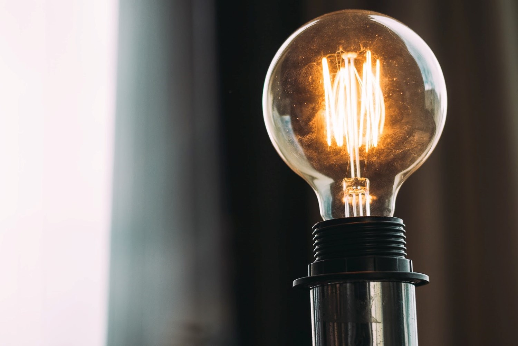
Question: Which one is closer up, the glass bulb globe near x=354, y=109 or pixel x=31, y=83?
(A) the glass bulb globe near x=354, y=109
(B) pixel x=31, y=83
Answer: A

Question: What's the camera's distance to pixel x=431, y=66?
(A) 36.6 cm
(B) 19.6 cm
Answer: A

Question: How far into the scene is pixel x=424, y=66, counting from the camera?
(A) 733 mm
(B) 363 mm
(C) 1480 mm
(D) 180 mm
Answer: B

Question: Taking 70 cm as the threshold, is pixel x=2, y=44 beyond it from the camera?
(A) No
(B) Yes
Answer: A

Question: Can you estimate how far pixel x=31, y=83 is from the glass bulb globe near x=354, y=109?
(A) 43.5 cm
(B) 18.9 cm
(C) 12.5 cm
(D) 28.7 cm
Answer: B

